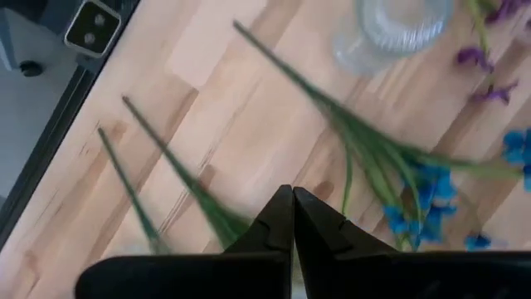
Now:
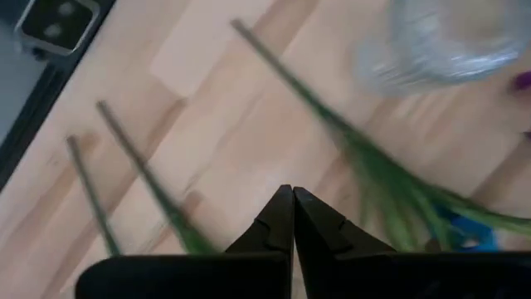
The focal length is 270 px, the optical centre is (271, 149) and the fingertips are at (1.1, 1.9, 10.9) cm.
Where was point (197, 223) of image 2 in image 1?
[213, 191]
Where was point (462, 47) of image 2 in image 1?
[404, 31]
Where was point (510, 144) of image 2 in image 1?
[459, 105]
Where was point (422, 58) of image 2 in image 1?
[381, 42]
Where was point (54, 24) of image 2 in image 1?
[90, 33]
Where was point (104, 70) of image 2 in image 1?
[127, 69]
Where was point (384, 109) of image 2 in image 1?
[359, 85]
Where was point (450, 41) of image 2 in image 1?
[396, 26]
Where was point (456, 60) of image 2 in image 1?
[401, 39]
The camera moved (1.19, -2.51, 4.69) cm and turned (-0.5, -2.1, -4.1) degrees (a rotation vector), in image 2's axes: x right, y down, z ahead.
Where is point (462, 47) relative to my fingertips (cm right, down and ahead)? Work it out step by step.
Match in image 1: (404, 31)
Lens distortion: small
Without the rotation = (404, 31) rotated by (0.5, 2.1, 4.1) degrees = (426, 36)
Disparity in x = 426 - 462 = -36 px
Pixels from centre = 426 - 271 = 155 px
Depth = (focal length * move right - pixels from centre * move ahead) / disparity = (270 * 1.19 - 155 * 4.69) / (-36) = (321.3 - 726.95) / (-36) = -405.65 / (-36) = 11.3 cm
Right of the camera = (x - centre x) * depth / focal length = (462 - 271) * 11.3 / 270 = 8.0 cm
Down from the camera = (y - centre y) * depth / focal length = (47 - 149) * 11.3 / 270 = -4.3 cm
Offset = (right, down, depth) - fingertips = (8.0, -4.3, 11.3) - (1.1, 1.9, 10.9) = (6.9, -6.2, 0.4) cm
Would closing now pinch that exact spot? no
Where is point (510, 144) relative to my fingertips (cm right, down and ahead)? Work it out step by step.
Match in image 1: (459, 105)
Lens distortion: small
Without the rotation = (459, 105) rotated by (0.5, 2.1, 4.1) degrees = (477, 116)
Disparity in x = 477 - 510 = -33 px
Pixels from centre = 477 - 271 = 206 px
Depth = (focal length * move right - pixels from centre * move ahead) / disparity = (270 * 1.19 - 206 * 4.69) / (-33) = (321.3 - 966.14) / (-33) = -644.84 / (-33) = 19.5 cm
Right of the camera ≈ 17.5 cm
Down from the camera ≈ -0.4 cm
Offset = (right, down, depth) - fingertips = (17.5, -0.4, 19.5) - (1.1, 1.9, 10.9) = (16.4, -2.3, 8.6) cm
Would closing now pinch that exact spot? no
